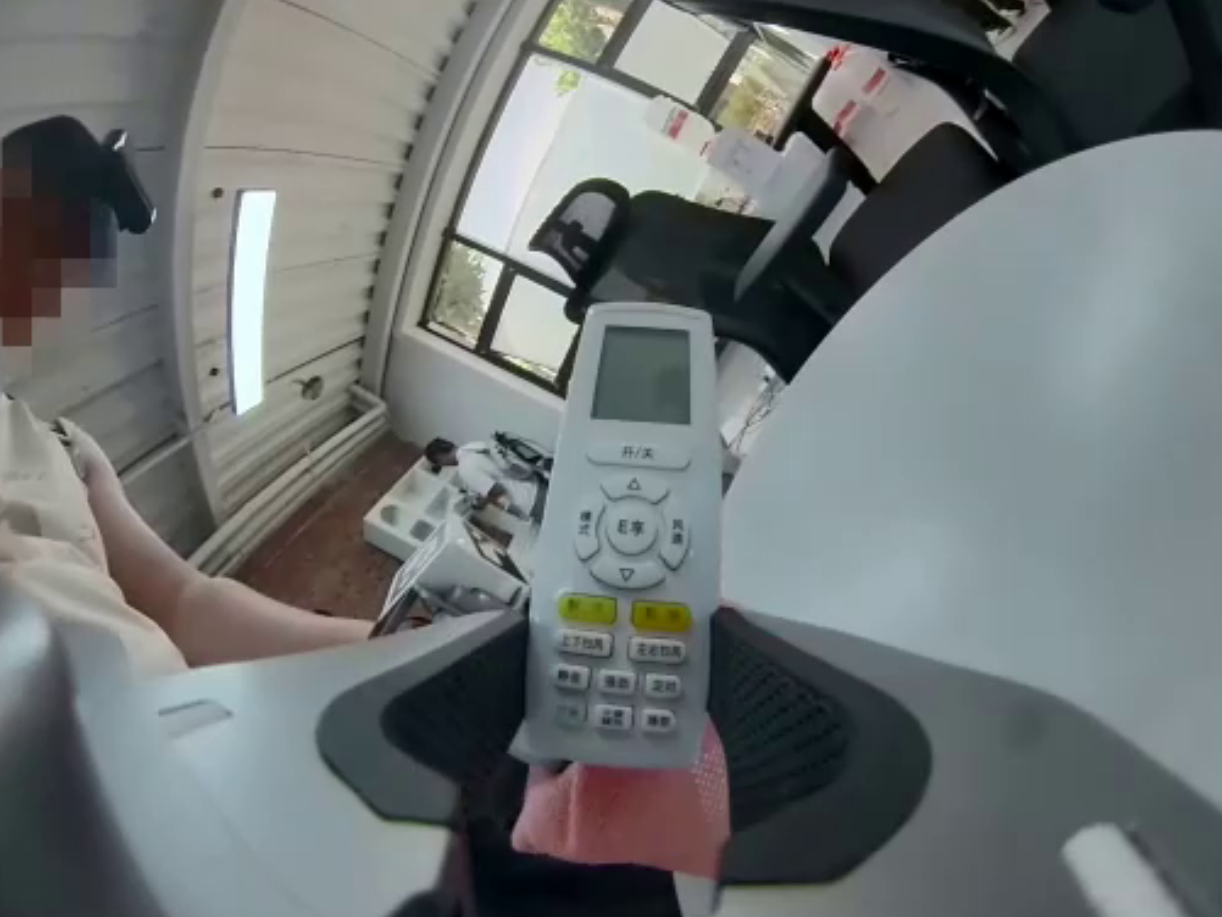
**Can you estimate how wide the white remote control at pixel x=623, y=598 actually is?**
The breadth of the white remote control at pixel x=623, y=598 is about 4.9cm.

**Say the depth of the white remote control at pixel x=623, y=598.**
Seen from the camera, the white remote control at pixel x=623, y=598 lies at a depth of 9.4cm.

